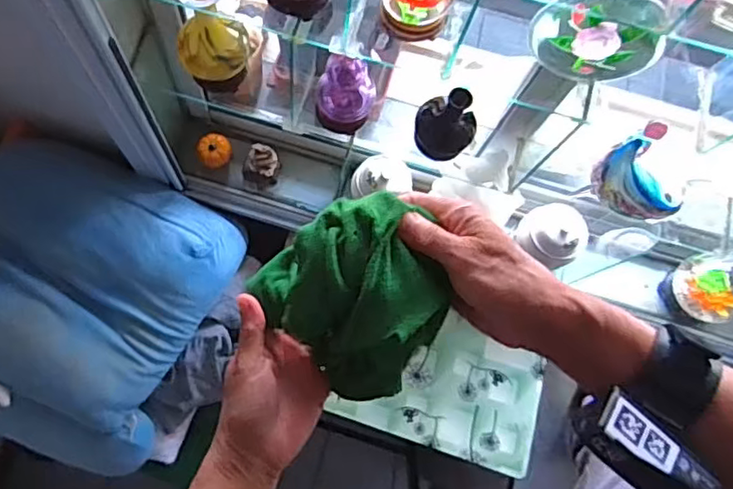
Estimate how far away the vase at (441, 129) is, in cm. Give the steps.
Edges: (452, 89), (451, 160)
Physical size: about 8.9 cm
Size in pixels = sqrt((452 - 451)^2 + (160 - 89)^2) = 71 px
Focal length: about 600 px
Depth = focal length * physical size / size in pixels = 600 * 8.9 / 71 = 75.2 cm
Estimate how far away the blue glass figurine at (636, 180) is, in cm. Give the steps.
Edges: (649, 123), (649, 220)
Physical size: about 12.1 cm
Size in pixels = 220 - 123 = 97 px
Depth = focal length * physical size / size in pixels = 600 * 12.1 / 97 = 74.8 cm
